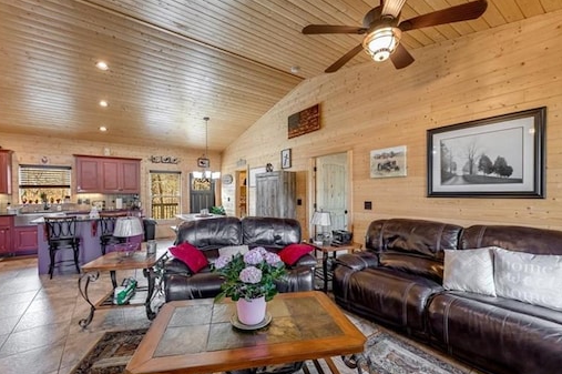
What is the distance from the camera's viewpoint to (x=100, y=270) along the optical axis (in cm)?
266

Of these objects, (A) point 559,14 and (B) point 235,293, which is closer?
(B) point 235,293

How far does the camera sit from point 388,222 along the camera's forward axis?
350cm

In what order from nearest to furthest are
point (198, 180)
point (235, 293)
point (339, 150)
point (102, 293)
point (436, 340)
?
point (235, 293)
point (436, 340)
point (102, 293)
point (339, 150)
point (198, 180)

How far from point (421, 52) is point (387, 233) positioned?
7.95ft

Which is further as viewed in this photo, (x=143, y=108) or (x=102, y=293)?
(x=143, y=108)

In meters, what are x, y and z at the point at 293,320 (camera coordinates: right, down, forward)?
(0.08, 0.92, 1.81)

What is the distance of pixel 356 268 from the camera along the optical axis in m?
3.04

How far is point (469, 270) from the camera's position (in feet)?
7.88

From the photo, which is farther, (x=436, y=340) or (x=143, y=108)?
(x=143, y=108)

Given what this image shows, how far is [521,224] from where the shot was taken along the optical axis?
112 inches

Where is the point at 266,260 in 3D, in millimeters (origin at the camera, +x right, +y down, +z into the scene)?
(-99, 489, 1751)

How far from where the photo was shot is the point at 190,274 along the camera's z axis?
2.82 m

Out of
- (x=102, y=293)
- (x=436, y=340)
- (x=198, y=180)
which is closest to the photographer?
(x=436, y=340)

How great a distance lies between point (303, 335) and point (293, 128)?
4.65 m

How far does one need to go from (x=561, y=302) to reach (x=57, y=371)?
3.90m

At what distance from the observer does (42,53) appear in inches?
151

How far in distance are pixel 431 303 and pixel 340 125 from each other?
3228 mm

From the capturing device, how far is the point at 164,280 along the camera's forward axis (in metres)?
2.71

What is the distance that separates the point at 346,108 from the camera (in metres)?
4.67

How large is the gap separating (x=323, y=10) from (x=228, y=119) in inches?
159

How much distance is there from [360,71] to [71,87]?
500cm

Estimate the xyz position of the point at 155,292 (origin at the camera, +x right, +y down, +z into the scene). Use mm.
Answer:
(-1666, 1399, 3431)
